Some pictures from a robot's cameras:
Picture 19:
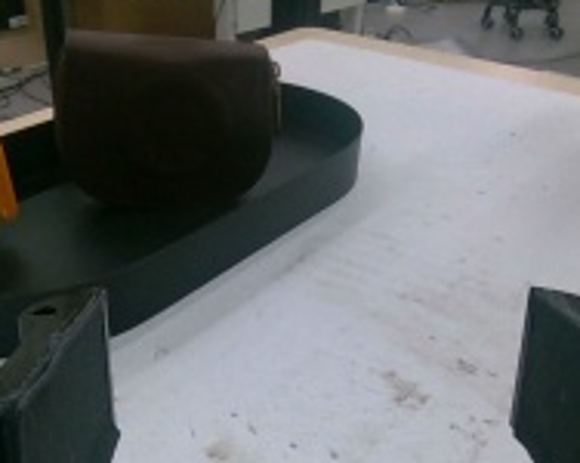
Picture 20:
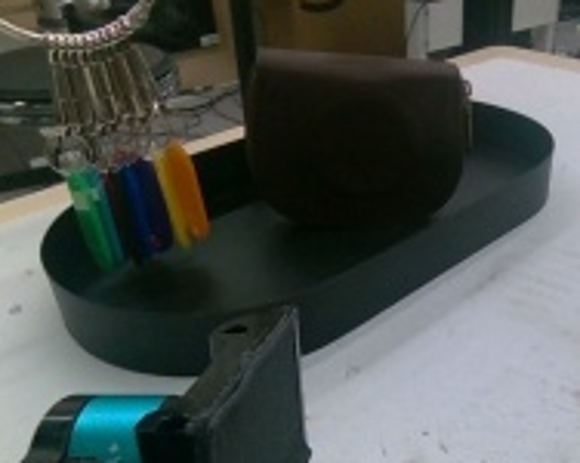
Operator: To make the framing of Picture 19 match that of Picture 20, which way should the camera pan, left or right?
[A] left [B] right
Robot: A
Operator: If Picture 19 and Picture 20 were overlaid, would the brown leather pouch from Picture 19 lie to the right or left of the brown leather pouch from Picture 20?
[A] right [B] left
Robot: B
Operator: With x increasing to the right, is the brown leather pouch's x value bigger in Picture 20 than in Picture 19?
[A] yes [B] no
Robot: A
